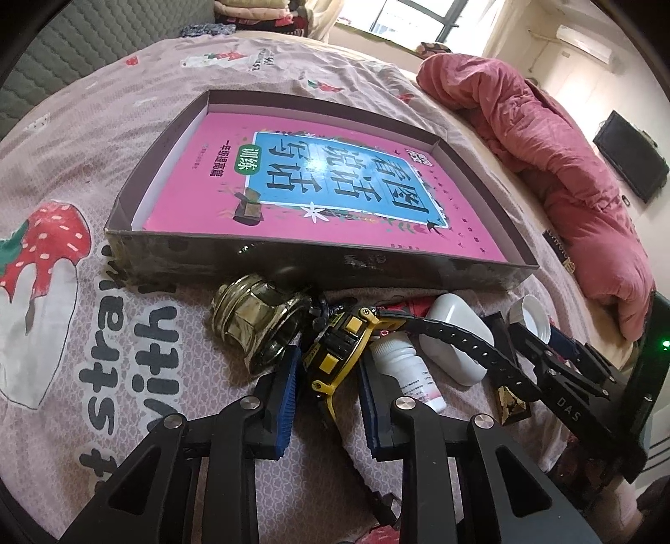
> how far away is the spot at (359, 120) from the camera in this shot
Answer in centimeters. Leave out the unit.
26.1
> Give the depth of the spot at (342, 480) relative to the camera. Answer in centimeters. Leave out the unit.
9.4
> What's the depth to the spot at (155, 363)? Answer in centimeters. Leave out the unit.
9.1
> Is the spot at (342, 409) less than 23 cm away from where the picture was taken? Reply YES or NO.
YES
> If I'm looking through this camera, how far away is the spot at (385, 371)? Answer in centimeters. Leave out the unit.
11.2
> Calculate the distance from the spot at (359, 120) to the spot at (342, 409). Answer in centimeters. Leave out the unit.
29.8
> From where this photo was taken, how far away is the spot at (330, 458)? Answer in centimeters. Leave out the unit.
9.8
